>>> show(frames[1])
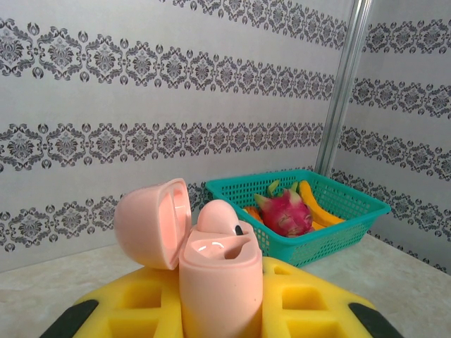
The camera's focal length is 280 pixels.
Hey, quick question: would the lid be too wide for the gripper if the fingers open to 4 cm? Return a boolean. False
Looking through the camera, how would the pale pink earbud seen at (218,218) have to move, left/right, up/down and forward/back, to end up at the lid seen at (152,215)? Left 1 cm, up 0 cm, back 2 cm.
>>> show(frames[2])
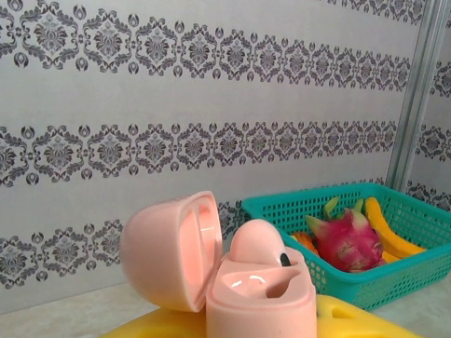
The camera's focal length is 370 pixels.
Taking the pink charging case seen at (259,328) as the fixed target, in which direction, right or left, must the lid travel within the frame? Right.
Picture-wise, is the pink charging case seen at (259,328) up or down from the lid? Down.
